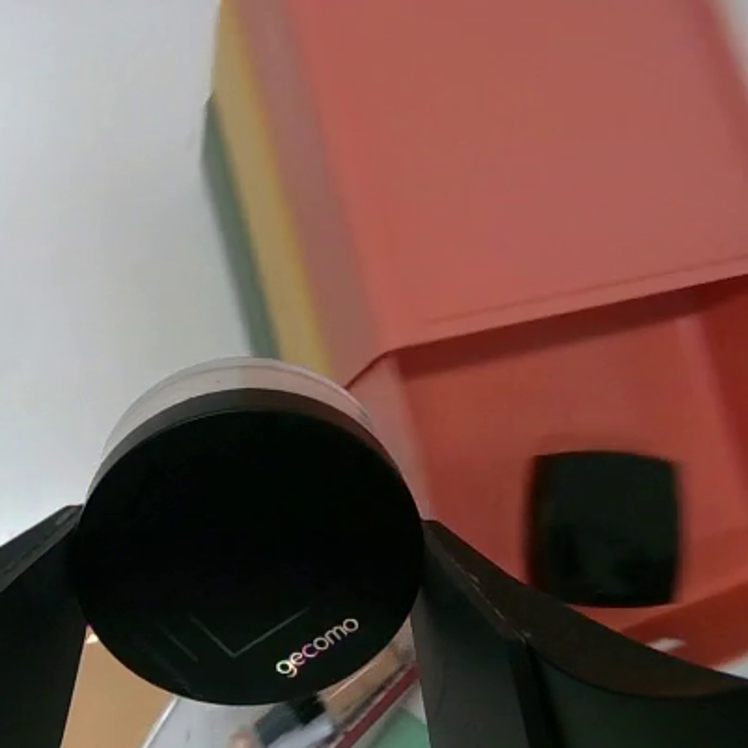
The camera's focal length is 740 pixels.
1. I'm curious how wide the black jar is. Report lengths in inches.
2.4in
